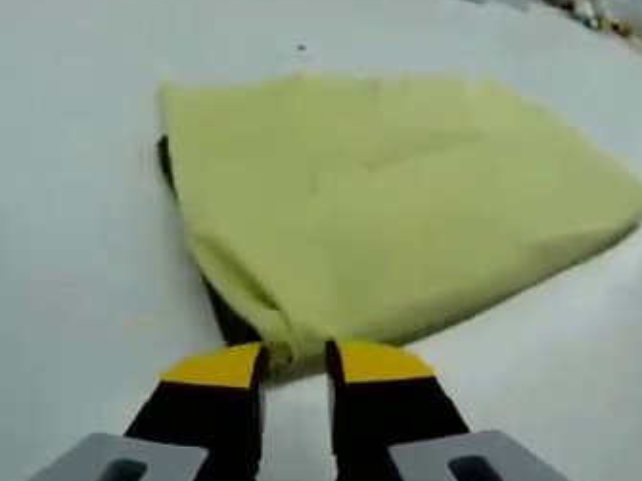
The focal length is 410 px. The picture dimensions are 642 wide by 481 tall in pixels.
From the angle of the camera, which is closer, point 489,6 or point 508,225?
point 508,225

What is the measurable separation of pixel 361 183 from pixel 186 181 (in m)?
0.095

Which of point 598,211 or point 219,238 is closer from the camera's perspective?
point 219,238

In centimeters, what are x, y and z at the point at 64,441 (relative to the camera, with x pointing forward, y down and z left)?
(11.1, 7.7, 8.7)

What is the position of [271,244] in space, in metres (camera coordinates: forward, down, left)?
(0.172, 0.002, 0.021)

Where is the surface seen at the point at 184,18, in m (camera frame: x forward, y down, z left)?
(0.388, -0.244, 0.154)

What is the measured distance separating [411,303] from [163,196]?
134 millimetres

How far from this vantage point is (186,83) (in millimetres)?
287

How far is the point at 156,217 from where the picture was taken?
19.2 centimetres

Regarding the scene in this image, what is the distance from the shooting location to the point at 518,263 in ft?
0.632

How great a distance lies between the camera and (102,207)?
0.187m

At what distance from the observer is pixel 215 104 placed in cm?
26.4

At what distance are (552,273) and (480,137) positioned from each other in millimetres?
133

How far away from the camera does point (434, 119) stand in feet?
0.982

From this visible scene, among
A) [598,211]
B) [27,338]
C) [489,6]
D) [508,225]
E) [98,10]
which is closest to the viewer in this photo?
[27,338]

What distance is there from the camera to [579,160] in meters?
0.297

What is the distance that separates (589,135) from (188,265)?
1.373 feet

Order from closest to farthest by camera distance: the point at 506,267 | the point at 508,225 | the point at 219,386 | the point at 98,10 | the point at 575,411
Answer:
the point at 219,386, the point at 575,411, the point at 506,267, the point at 508,225, the point at 98,10

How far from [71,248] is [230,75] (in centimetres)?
20.5

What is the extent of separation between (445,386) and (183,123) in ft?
0.682

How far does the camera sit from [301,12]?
46.6cm

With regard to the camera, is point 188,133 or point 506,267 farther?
point 188,133

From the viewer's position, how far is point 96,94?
0.837 ft
